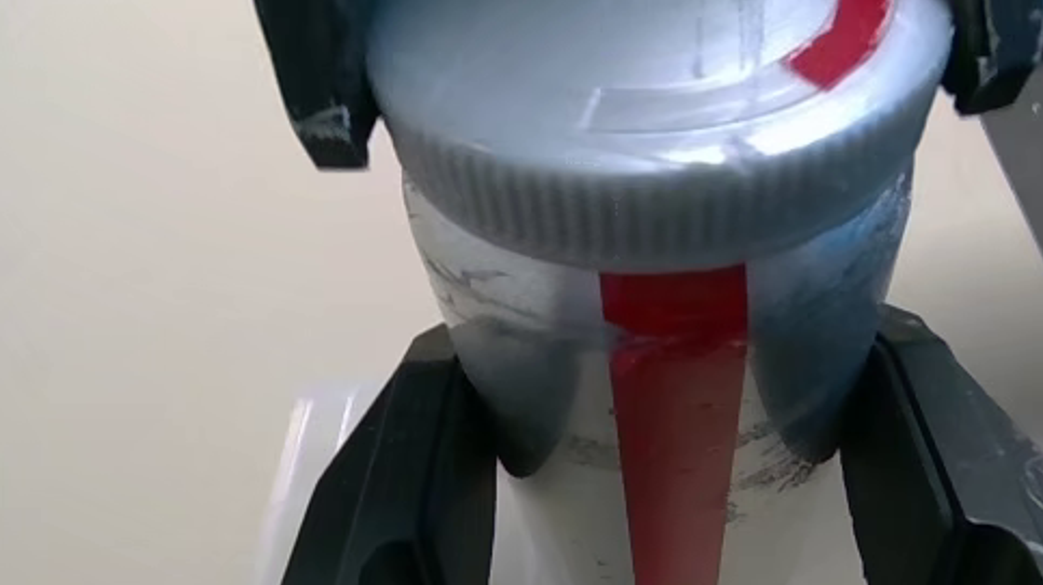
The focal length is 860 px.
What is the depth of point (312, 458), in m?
0.28
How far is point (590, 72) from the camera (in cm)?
6.7
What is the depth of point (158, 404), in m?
0.29
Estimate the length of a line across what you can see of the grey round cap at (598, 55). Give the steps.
Real span ≈ 5.0 cm
Opposite edges: (368, 55), (944, 55)
Span in the image = 944 - 368 = 576 px
